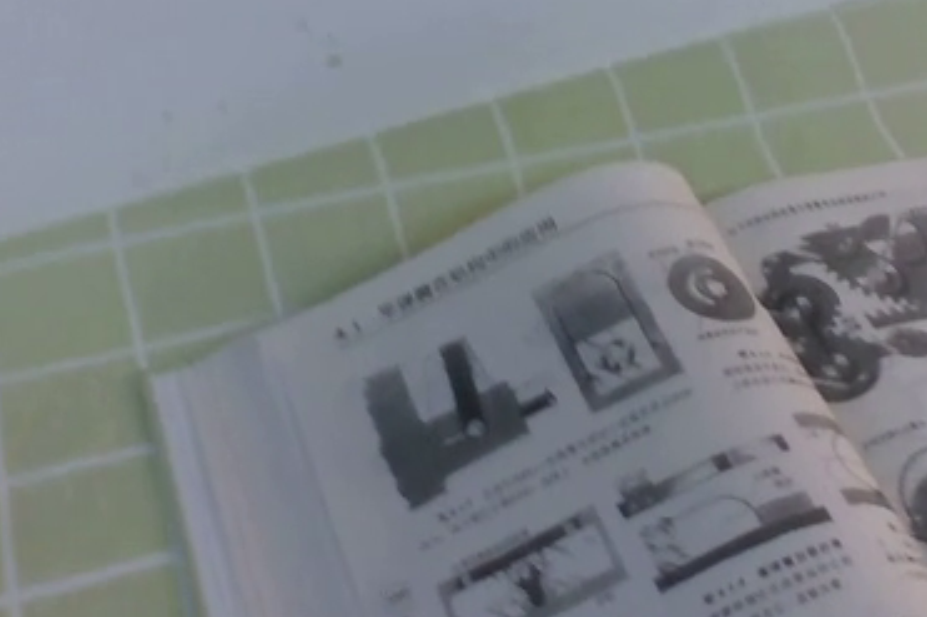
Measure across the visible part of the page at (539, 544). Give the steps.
Real span: about 16.0 cm
Edges: (352, 610), (843, 439)
Apparent span = sqrt((843 - 352)^2 + (610 - 439)^2) = 520 px
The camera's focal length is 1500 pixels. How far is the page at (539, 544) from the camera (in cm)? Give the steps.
Depth = focal length * real span / apparent span = 1500 * 16.0 / 520 = 46.2 cm
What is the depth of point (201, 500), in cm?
50.5
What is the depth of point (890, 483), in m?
0.498
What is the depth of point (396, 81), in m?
0.614
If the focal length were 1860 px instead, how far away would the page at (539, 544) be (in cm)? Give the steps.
Depth = focal length * real span / apparent span = 1860 * 16.0 / 520 = 57.2 cm
